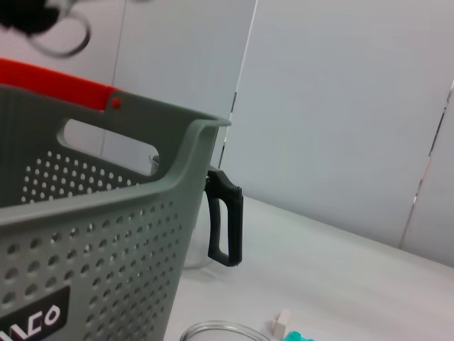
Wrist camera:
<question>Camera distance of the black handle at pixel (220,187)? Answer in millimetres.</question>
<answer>The black handle at pixel (220,187) sits about 481 millimetres away.</answer>
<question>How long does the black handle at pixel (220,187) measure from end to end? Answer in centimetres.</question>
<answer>Around 10.4 centimetres long.</answer>
